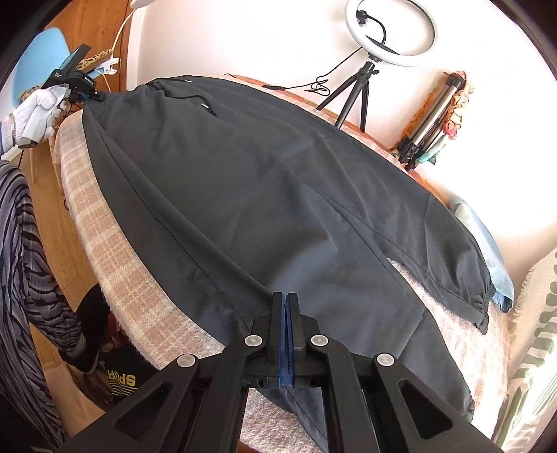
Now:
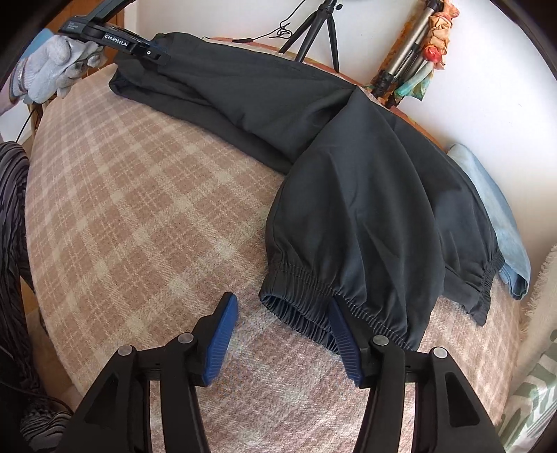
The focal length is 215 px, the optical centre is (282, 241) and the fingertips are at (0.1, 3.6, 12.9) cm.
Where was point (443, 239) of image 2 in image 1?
[460, 283]
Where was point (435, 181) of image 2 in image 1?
[455, 245]
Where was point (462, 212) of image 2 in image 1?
[470, 264]
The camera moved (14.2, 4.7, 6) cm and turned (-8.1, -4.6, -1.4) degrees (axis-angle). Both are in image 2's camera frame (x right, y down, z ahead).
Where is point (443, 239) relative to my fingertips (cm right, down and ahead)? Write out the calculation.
Match in image 1: (460, 283)
Lens distortion: too large to triangulate
Depth: about 18.0 cm
Right of the camera: about 17.0 cm
Down from the camera: about -0.2 cm
From the fingertips = (right, down, depth) - fingertips = (17.0, -0.2, 18.0) - (0.1, 3.6, 12.9) = (16.9, -3.8, 5.1) cm
Between the fingers? no
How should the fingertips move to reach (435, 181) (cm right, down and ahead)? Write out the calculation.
Match in image 1: (455, 245)
Lens distortion: too large to triangulate
Depth: about 18.9 cm
Right of the camera: about 17.2 cm
Down from the camera: about -6.7 cm
From the fingertips = (right, down, depth) - fingertips = (17.2, -6.7, 18.9) - (0.1, 3.6, 12.9) = (17.1, -10.3, 6.0) cm
Between the fingers? no
